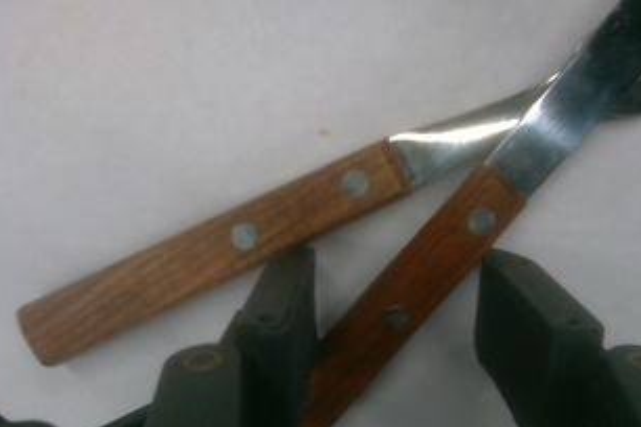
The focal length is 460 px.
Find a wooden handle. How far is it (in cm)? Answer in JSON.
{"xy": [93, 308], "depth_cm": 10.3}
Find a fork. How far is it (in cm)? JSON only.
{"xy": [128, 291], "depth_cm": 10.2}
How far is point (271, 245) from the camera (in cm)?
9.9
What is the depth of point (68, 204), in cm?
11.5
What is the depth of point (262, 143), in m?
0.11
